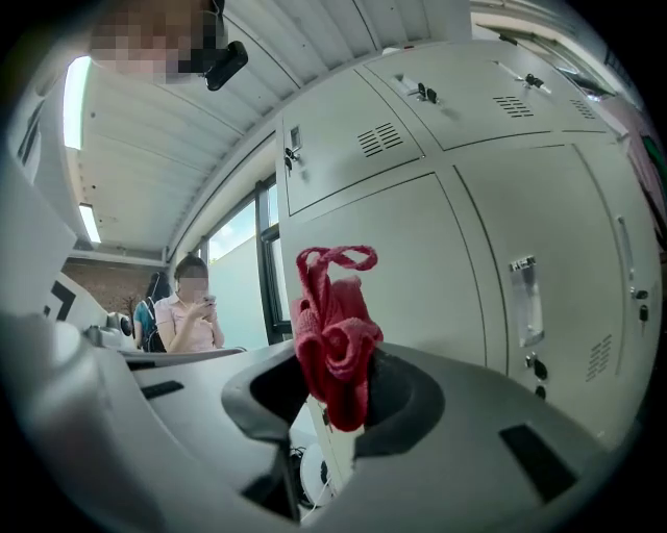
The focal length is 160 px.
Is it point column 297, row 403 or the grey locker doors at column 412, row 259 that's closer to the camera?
Point column 297, row 403
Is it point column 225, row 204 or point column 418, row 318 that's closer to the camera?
Point column 418, row 318
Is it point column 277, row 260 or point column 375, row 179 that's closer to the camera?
Point column 375, row 179
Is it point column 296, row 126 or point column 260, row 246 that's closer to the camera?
Point column 296, row 126
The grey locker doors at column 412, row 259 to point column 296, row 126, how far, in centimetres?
44.1 centimeters
